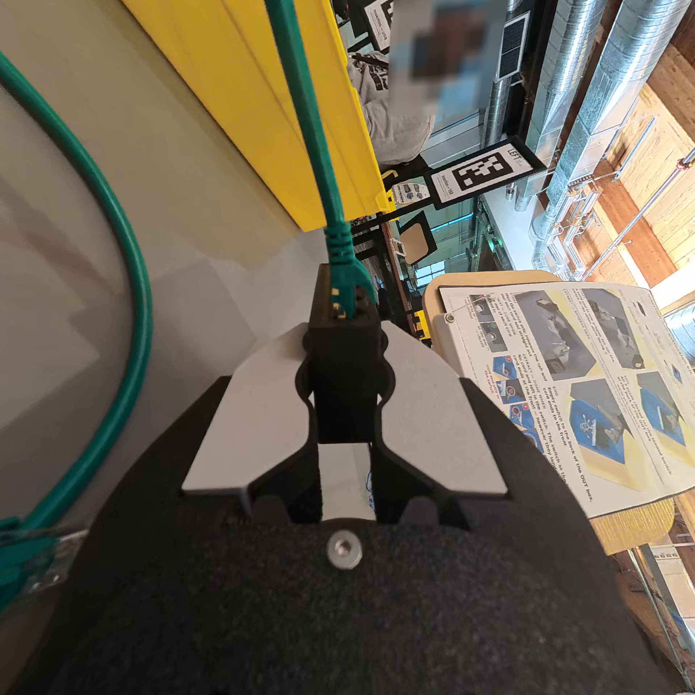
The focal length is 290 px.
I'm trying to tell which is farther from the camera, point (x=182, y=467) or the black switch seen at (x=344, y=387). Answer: black switch seen at (x=344, y=387)
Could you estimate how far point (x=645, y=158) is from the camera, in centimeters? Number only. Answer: 319.0
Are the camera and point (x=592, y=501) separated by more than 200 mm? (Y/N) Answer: Y
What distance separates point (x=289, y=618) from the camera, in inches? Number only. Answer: 1.6
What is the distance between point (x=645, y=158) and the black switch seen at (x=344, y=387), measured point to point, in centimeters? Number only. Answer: 494.8
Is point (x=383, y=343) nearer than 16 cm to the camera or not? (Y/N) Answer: Y
